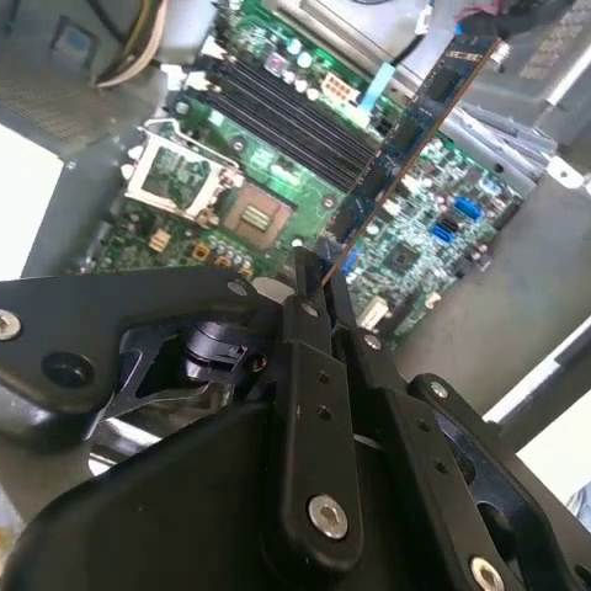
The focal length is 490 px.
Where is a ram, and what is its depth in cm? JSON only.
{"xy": [414, 137], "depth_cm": 13.9}
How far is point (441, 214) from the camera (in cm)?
35.7
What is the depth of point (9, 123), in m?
0.20
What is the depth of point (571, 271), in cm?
28.4
